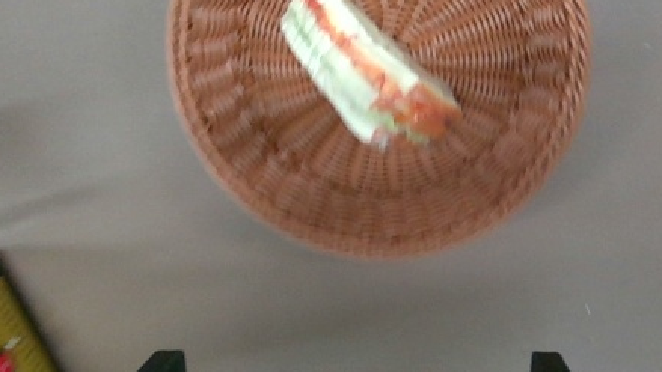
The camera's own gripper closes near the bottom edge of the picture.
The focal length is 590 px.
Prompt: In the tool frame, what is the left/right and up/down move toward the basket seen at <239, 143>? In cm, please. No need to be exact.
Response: Left 11 centimeters and up 3 centimeters.

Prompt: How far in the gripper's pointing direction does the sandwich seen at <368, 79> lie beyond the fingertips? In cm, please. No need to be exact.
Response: 20 centimeters.

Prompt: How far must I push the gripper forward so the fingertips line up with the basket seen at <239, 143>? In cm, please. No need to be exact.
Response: 29 centimeters.

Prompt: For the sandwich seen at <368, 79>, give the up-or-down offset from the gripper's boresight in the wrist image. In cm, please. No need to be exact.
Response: Up 8 centimeters.

